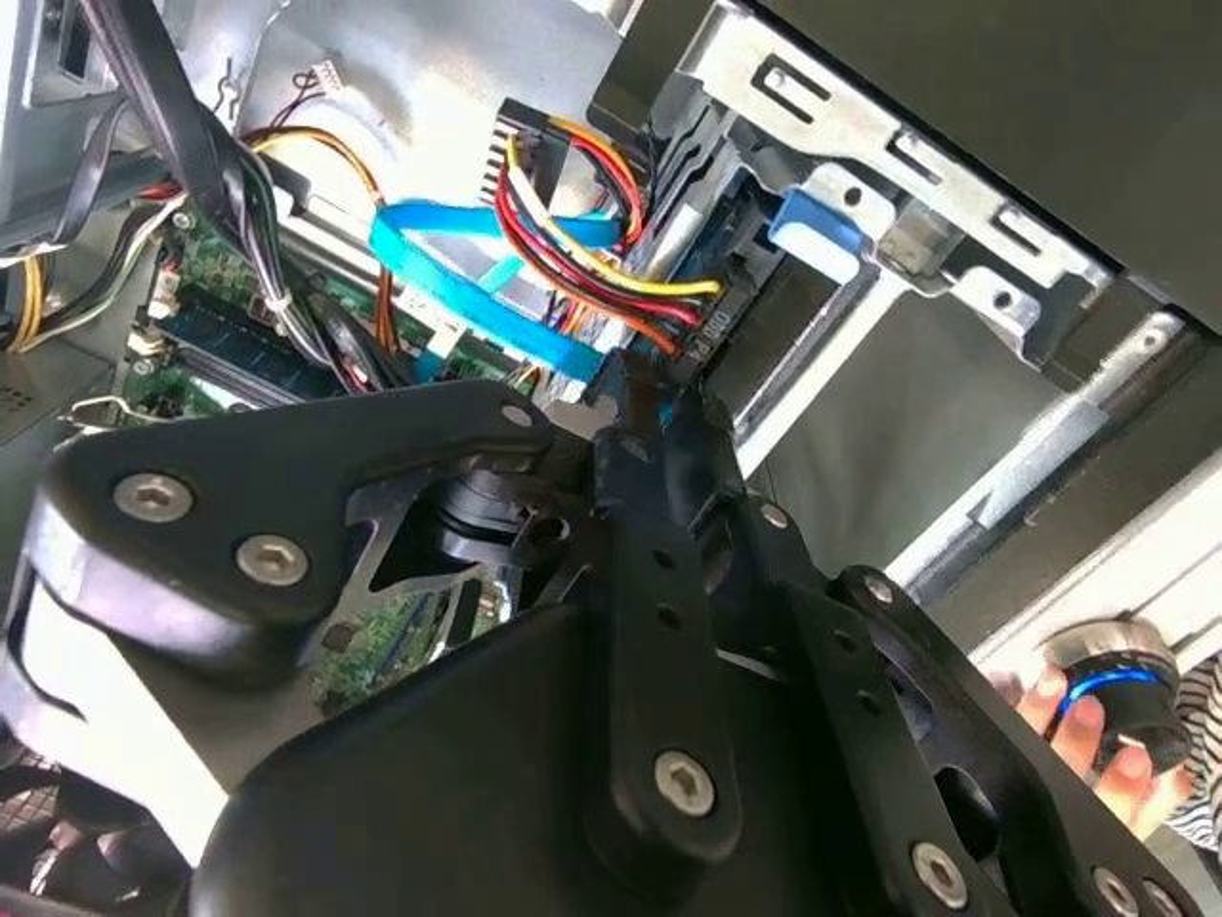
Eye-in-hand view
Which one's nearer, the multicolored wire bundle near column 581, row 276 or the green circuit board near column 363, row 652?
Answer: the multicolored wire bundle
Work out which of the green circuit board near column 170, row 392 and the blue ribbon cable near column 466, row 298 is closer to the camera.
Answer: the blue ribbon cable
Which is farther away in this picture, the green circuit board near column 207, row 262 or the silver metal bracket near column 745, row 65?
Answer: the green circuit board
